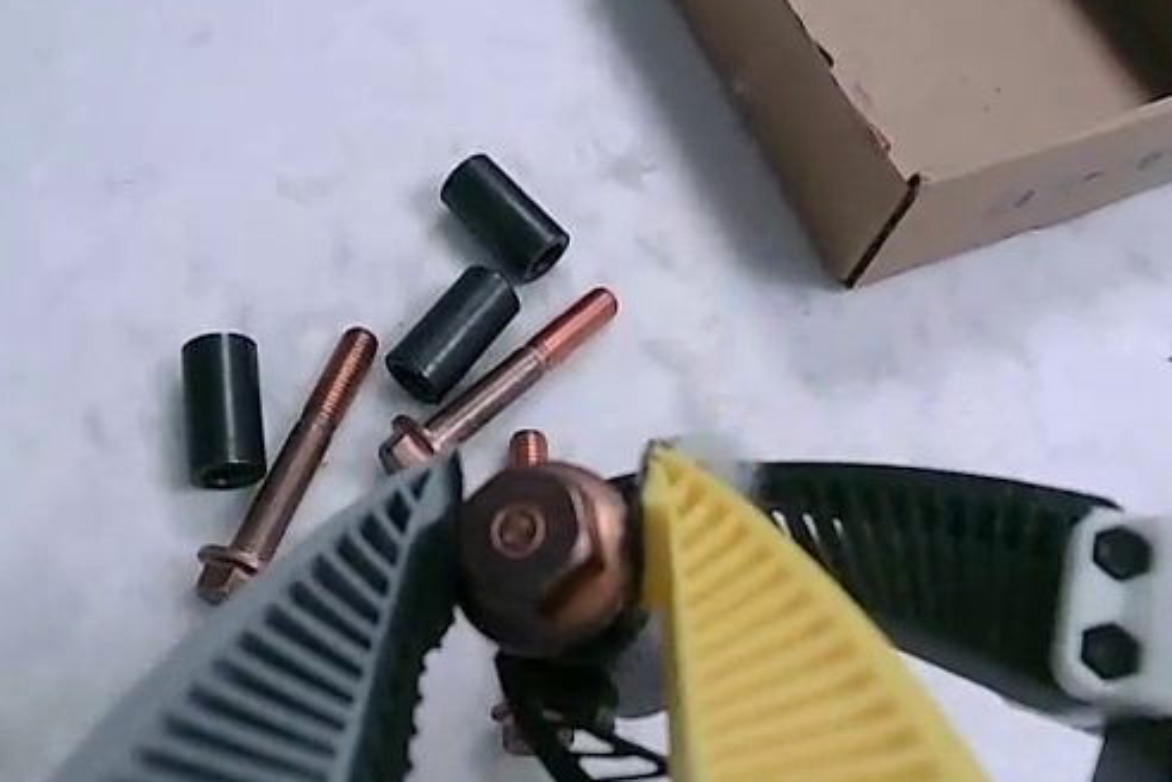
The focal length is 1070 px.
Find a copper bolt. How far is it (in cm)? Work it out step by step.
Position in the image: (544, 561)
Edges: (543, 466), (553, 656)
Size in pixels = √((553 − 543)² + (656 − 466)²) = 190 px
Actual size ≈ 2.1 cm
Depth = focal length × actual size / size in pixels = 1070 × 2.1 / 190 = 11.8 cm
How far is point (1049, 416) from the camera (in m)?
0.289
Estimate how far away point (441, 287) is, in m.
0.285
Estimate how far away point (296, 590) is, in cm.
10.5
